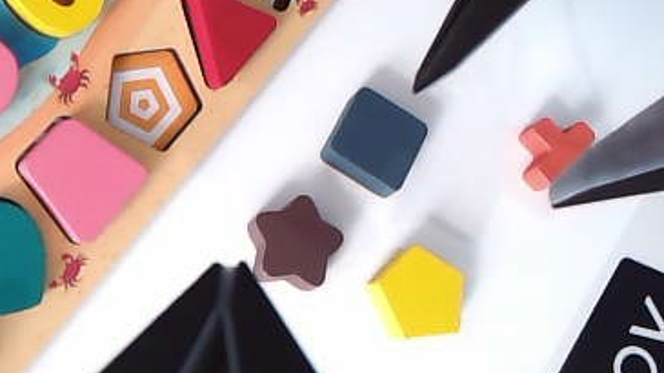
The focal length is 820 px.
How far should the jaws open to grab the dark navy cube @ (375, 139)?
3.3 centimetres.
